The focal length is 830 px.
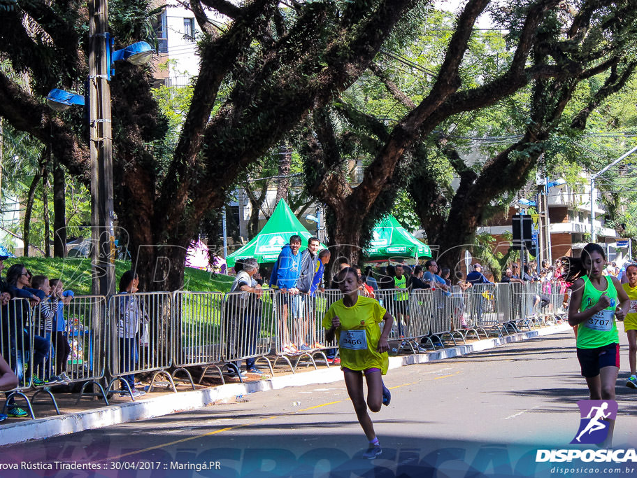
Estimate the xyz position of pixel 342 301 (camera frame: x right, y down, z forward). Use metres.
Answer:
(0.23, 0.60, 7.93)

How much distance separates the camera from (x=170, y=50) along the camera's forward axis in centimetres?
4878

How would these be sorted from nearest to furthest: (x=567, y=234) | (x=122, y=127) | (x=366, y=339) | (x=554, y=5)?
(x=366, y=339) < (x=122, y=127) < (x=554, y=5) < (x=567, y=234)

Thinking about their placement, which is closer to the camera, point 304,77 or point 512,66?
point 304,77

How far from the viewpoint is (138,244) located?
13081mm

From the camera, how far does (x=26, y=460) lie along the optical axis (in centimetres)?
786

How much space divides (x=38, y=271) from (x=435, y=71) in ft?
50.0

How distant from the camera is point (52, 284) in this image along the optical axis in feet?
57.4

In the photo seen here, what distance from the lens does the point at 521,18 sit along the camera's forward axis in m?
20.9

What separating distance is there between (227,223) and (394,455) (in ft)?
121

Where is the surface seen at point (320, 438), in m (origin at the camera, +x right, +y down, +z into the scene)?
(0.02, 2.02, 8.38)

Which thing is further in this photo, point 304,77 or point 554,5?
point 554,5

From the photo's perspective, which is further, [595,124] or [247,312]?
[595,124]

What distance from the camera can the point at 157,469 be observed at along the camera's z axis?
7.14m

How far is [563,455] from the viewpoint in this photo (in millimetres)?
7226

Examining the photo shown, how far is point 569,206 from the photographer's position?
204 feet

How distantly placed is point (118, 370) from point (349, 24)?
23.1 feet

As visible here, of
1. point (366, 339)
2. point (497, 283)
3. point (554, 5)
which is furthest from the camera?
point (497, 283)

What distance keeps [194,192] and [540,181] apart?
24033 mm

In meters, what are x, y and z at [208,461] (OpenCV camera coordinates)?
(-1.00, 2.01, 7.48)

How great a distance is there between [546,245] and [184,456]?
35.3m

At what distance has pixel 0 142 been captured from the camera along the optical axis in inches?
1144

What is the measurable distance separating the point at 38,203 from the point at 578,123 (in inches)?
1458
